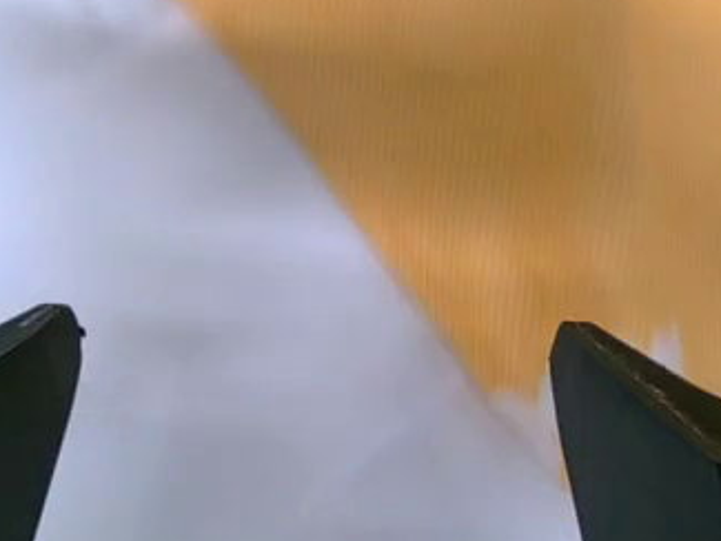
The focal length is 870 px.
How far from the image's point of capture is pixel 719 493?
8.4 centimetres

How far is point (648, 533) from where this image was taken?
10.4cm

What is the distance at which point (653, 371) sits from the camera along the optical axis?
0.383ft

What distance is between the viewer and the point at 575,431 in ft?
0.45

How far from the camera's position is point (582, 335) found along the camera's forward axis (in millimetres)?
135
